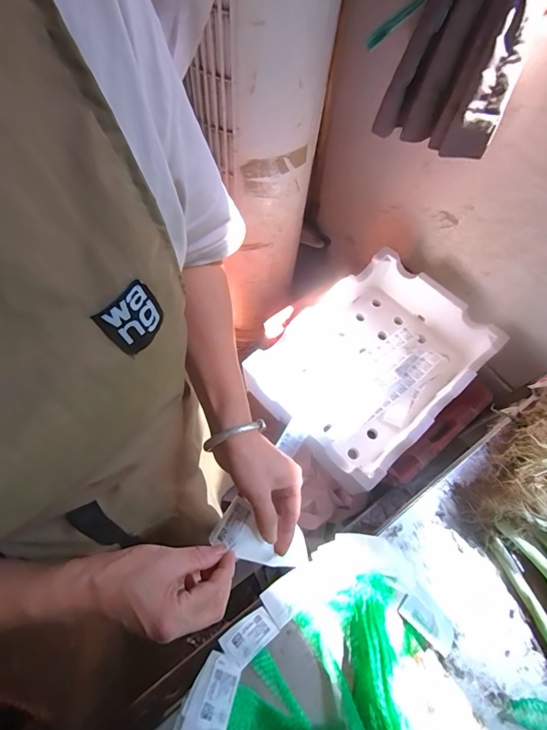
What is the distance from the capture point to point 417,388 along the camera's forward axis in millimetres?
1077

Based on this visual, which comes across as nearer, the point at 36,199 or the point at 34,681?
the point at 36,199

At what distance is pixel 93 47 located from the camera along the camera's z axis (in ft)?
0.568

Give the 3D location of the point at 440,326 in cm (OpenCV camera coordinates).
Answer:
(52.3, -11.9, 115.4)

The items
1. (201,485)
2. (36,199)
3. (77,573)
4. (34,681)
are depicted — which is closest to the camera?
(36,199)

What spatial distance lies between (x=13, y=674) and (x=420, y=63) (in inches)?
69.29

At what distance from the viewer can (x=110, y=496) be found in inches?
13.38

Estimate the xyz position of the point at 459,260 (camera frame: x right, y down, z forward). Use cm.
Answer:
(54.6, -30.6, 108.0)

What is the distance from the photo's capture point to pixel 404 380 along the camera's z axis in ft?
3.595

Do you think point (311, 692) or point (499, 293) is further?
point (499, 293)

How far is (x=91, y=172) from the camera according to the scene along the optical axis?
187 millimetres

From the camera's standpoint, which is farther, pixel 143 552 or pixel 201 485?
pixel 201 485

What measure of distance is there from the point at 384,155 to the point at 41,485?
1.184 metres

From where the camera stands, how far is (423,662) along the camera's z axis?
0.396 metres

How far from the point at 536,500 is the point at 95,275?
1.538 feet

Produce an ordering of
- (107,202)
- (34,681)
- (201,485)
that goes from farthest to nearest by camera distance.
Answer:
(34,681) > (201,485) > (107,202)

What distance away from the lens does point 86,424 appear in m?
0.231

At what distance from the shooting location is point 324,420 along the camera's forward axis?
41.62 inches

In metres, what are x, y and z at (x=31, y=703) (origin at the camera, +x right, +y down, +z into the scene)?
(-0.627, 0.877, 0.953)

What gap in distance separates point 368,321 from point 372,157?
0.494m

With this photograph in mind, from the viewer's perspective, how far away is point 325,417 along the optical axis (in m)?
1.064

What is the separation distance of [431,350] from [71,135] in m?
1.099

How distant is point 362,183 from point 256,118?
21.11 inches
